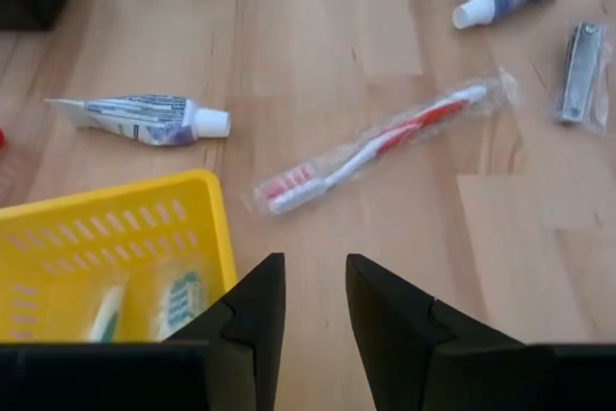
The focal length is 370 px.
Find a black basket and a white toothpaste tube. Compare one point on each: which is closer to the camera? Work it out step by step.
Black basket: at (2, 17), depth: about 26.0 cm
White toothpaste tube: at (157, 119), depth: about 21.5 cm
Comparison: 21.5 < 26.0
Answer: white toothpaste tube
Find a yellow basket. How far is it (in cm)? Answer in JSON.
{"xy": [25, 260], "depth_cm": 16.5}
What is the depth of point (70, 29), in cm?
27.2
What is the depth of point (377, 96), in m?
0.240
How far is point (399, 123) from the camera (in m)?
0.226
